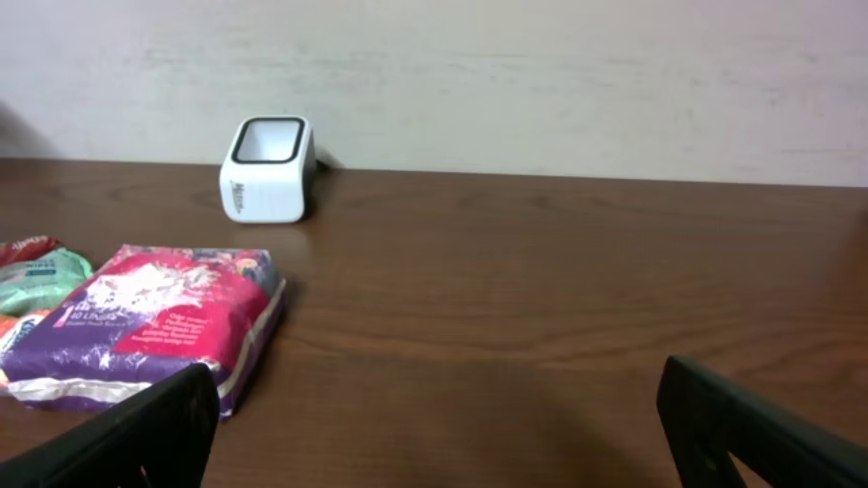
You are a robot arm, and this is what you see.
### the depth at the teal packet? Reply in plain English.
The picture puts the teal packet at a depth of 334 mm.

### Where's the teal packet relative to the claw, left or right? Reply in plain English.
Relative to the gripper, the teal packet is on the left.

